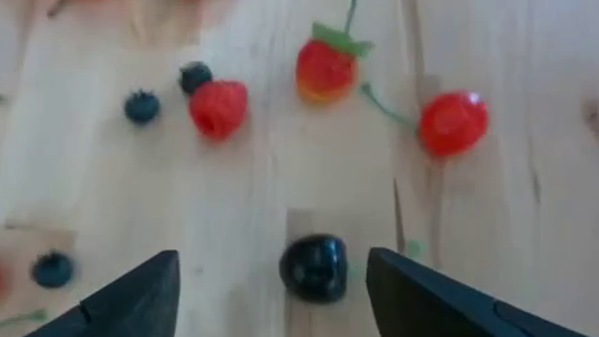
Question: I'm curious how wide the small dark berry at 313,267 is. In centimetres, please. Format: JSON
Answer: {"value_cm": 2.4}

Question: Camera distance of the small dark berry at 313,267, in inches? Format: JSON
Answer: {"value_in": 5.9}

